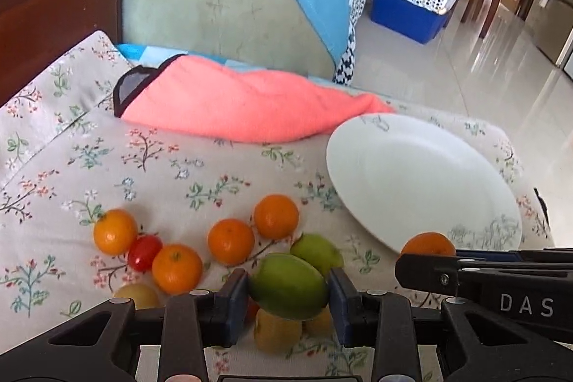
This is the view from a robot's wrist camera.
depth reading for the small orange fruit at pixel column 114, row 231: 8.4in
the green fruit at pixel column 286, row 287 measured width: 1.2in
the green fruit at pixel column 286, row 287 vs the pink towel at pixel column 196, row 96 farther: the pink towel
